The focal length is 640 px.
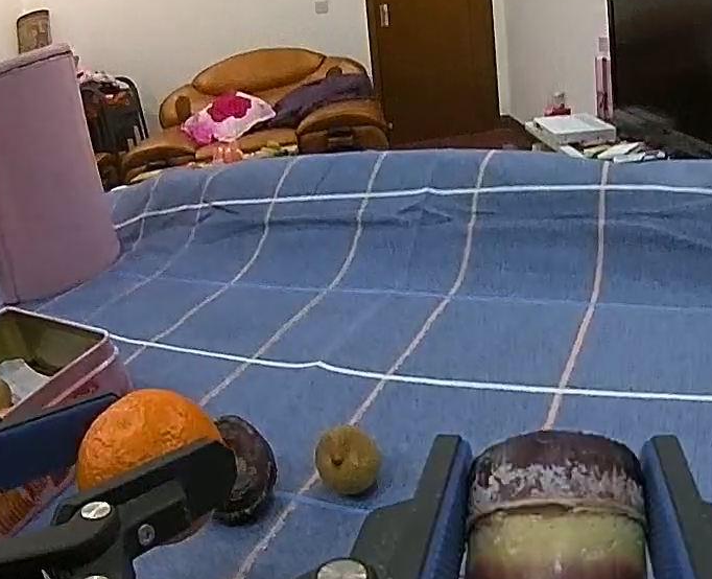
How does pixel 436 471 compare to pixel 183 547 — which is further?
pixel 183 547

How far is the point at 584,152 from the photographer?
1.913 m

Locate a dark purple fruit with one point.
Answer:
(246, 468)

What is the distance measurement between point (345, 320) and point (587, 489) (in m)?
0.302

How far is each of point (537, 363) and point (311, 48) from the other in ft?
14.112

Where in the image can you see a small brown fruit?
[348,458]

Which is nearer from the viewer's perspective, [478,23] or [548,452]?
[548,452]

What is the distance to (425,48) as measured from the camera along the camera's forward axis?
168.67 inches

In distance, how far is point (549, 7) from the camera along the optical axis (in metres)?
3.124

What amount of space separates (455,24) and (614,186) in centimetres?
426.6

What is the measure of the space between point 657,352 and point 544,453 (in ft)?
0.739

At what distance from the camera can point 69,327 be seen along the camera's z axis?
35.2 cm

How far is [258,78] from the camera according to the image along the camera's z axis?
3919mm

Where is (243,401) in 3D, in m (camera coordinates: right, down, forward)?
(-0.061, 0.057, 0.331)

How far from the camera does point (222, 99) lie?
3.684 metres

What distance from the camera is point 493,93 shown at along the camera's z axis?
4.417 m

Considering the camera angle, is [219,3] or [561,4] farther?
[219,3]

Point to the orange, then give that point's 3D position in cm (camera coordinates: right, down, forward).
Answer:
(142, 432), at (-6.0, 3.7, 16.6)

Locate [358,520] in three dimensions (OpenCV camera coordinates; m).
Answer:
(-0.002, 0.088, 0.237)

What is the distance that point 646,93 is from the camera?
1784 mm
